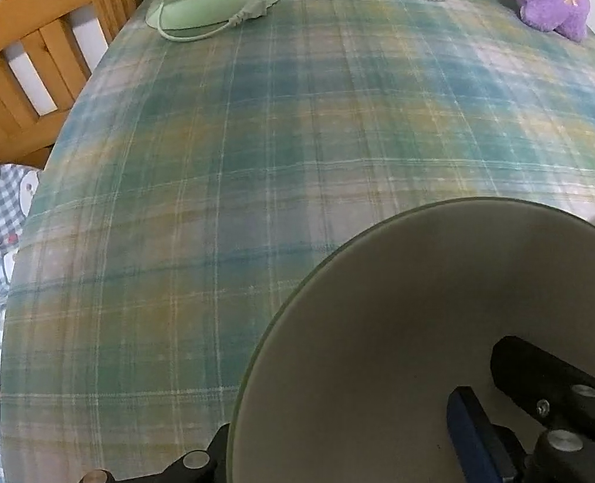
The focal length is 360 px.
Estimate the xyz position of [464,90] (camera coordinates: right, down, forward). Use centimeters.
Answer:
(13.3, -13.3, 26.3)

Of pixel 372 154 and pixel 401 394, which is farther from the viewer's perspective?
pixel 372 154

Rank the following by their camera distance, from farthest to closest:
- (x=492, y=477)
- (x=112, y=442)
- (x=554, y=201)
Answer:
(x=554, y=201)
(x=112, y=442)
(x=492, y=477)

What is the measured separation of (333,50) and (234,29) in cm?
11.1

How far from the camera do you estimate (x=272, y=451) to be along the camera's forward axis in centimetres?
7.2

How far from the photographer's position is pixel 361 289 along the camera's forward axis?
0.09 m

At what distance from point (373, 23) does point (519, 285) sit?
330mm

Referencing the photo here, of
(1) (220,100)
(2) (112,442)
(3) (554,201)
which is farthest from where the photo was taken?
(1) (220,100)

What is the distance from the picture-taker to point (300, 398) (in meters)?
0.08

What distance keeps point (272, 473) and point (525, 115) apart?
0.31m

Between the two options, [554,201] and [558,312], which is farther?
[554,201]

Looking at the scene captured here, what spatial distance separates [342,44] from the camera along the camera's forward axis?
295mm

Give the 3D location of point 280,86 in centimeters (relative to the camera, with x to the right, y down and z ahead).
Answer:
(-1.7, -12.1, 26.5)

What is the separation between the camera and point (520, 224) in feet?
0.26

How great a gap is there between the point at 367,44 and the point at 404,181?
16.7 cm

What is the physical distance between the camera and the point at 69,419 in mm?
155

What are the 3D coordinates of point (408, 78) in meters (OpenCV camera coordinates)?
(0.085, -0.138, 0.268)

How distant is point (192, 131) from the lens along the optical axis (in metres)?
0.25

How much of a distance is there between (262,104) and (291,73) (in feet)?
0.15

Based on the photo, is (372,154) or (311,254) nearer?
(311,254)

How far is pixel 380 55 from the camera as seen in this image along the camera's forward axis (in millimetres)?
286

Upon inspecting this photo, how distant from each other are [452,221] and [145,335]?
16.1 centimetres

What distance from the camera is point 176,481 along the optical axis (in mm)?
66
